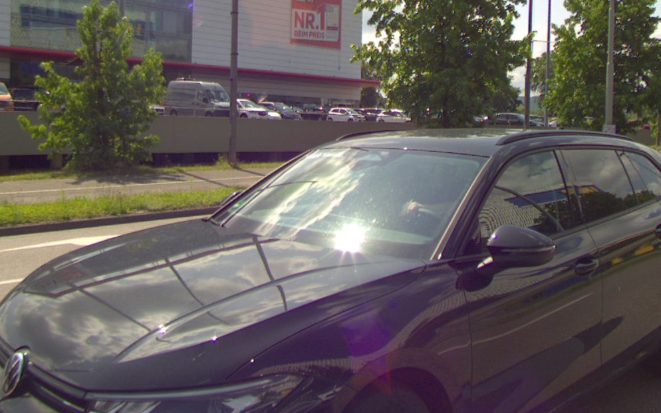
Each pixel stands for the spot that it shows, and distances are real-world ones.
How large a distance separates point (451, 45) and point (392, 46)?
8.32ft

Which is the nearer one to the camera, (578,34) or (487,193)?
(487,193)

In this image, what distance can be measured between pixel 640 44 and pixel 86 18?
3105cm

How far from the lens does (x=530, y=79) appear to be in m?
29.4

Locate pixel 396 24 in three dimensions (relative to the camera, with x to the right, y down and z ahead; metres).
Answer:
(2.59, -6.94, 26.03)

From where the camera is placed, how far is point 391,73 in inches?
1048

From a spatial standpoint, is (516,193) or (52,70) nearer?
(516,193)

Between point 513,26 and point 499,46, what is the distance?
3.15ft

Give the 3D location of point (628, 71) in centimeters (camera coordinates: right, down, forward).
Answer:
(1614, -714, 3696)

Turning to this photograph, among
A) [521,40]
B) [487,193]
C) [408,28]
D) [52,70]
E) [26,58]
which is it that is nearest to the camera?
[487,193]

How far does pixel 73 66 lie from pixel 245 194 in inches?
547

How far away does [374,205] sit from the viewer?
182 inches

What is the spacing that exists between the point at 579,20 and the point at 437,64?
1703 cm

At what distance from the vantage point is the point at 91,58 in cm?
1592

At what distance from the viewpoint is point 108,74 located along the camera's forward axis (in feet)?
52.9

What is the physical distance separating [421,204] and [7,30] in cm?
7422

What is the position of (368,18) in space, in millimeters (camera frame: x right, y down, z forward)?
(1480, -7105, 25660)

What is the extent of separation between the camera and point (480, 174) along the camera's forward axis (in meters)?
3.19

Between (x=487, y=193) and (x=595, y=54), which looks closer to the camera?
(x=487, y=193)

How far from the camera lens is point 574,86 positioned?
124ft

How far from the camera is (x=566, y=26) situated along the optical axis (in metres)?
36.2

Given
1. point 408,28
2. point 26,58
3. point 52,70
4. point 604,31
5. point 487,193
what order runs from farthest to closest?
1. point 26,58
2. point 604,31
3. point 408,28
4. point 52,70
5. point 487,193

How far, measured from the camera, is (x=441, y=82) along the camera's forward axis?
971 inches
